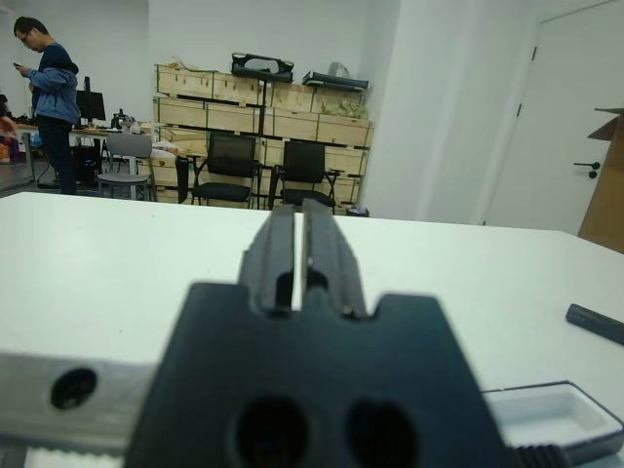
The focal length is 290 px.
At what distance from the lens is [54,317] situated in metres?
0.259

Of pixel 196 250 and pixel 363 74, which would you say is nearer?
pixel 196 250

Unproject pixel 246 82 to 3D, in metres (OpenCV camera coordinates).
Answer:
(-0.459, -1.374, 2.567)

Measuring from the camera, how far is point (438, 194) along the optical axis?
2600mm

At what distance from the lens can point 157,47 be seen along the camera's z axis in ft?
9.000

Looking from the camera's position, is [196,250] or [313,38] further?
[313,38]

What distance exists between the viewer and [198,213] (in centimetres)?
58.0

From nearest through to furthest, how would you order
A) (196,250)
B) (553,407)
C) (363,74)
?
(553,407)
(196,250)
(363,74)

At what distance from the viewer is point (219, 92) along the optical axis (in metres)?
2.590

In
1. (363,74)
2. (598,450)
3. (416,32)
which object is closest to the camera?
(598,450)

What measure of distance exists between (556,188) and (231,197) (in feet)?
7.671

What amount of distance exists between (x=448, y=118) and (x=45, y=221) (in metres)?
2.731

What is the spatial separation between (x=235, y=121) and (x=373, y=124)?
4.110 ft

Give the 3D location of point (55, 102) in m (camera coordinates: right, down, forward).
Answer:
(-1.833, -1.007, 2.130)

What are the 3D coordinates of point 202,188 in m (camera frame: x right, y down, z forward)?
(-0.772, -0.383, 2.326)

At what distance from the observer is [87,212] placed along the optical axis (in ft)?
1.705

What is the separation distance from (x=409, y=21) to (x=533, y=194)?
161.4 centimetres

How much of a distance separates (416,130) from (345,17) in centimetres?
137.9

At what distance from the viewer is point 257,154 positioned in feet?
8.356

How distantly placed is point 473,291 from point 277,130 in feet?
8.304

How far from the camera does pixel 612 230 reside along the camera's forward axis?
140.1 cm

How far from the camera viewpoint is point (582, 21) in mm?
1766

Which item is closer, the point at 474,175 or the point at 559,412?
the point at 559,412
